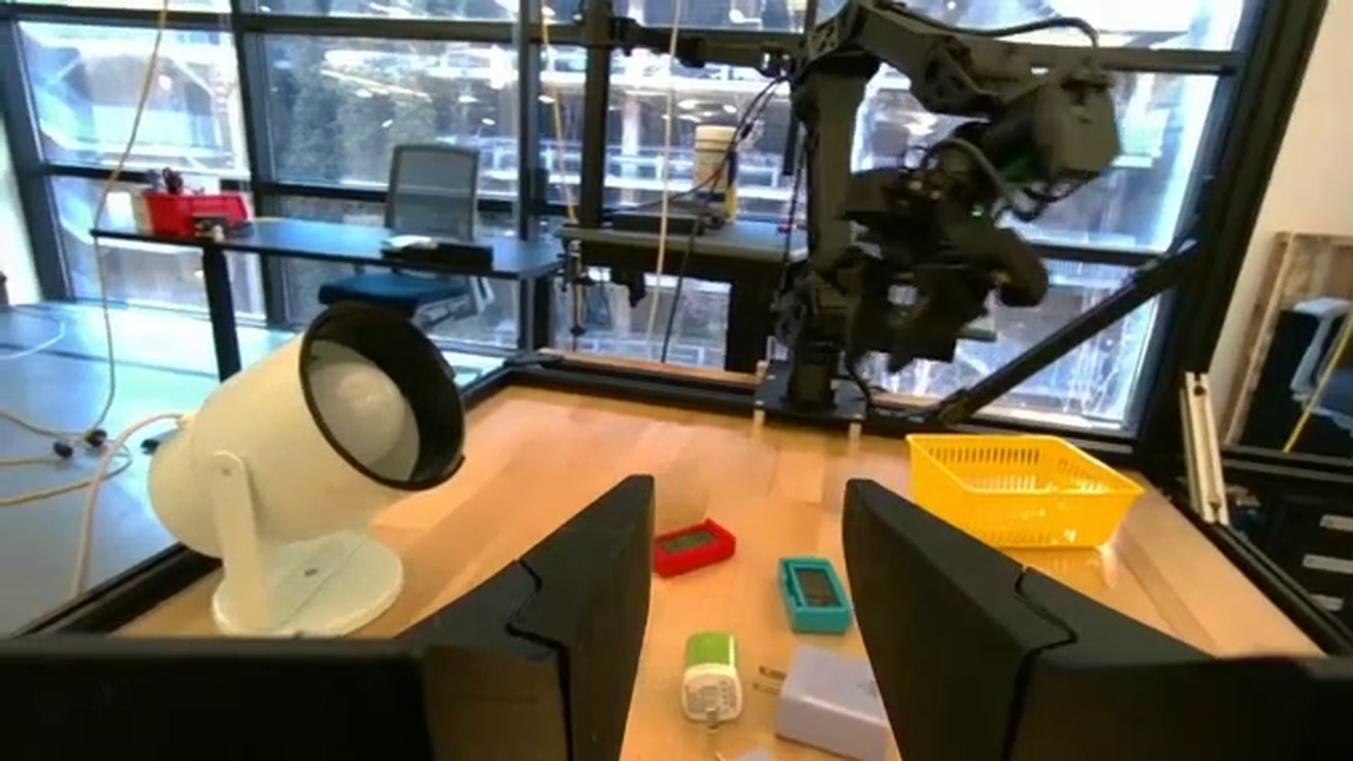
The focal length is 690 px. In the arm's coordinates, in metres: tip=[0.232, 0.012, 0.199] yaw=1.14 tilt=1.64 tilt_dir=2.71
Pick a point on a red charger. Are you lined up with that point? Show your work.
Red charger: pixel (698, 546)
Where the gripper would land if lowered straight down: below the image
Gap right in the image ≈ 0.020 m
Gap up in the image ≈ 0.339 m
Image right, in the arm's axes = (cos(yaw), sin(yaw)) = (cos(1.14), sin(1.14)) = (0.418, 0.909)
Image up, in the arm's axes = (-sin(yaw), cos(yaw)) = (-0.909, 0.418)
Move = gap right × image right + gap up × image up = 0.020 × (0.418, 0.909) + 0.339 × (-0.909, 0.418) = (-0.300, 0.160) m
New position = tip + move = (0.232, 0.012) + (-0.300, 0.160) = (-0.068, 0.172) m
Distance to move = √((-0.300)² + 0.160²) = 0.340 m
Lined up (within 0.02 m)? 0.340 ≥ 0.02, so no
